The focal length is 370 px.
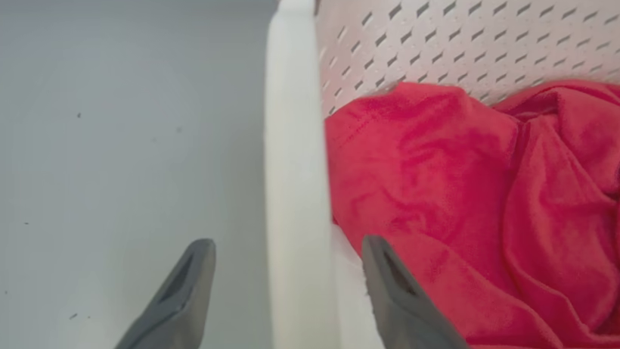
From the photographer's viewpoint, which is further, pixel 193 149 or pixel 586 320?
pixel 193 149

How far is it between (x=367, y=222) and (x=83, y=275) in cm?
18.3

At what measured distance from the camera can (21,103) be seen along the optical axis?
0.251m

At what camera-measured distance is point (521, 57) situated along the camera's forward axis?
221mm

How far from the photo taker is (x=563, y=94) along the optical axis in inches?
8.84

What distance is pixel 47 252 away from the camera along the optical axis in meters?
0.227

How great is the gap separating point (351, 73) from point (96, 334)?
219mm

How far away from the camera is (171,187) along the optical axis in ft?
0.831

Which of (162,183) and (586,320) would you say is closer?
(586,320)

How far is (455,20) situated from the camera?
19.6cm

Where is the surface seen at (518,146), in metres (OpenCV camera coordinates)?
(0.123, -0.016, 0.228)

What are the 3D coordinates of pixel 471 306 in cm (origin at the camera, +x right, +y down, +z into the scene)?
(8.5, 7.0, 19.3)

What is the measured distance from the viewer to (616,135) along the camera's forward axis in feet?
0.694

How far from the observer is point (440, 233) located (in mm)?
221

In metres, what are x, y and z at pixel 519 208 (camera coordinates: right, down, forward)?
(0.119, 0.020, 0.216)

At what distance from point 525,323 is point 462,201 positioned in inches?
2.96

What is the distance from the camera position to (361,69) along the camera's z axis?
212 mm

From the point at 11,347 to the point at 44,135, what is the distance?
0.453ft

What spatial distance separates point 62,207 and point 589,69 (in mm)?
334

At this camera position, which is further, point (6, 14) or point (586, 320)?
point (6, 14)

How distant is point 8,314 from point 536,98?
0.350 m
